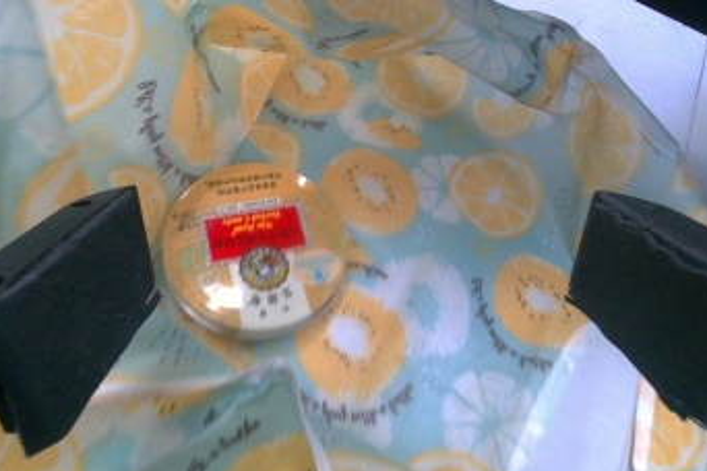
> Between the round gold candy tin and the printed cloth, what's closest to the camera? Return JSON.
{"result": "round gold candy tin"}
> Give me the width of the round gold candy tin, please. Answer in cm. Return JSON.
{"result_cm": 6.8}
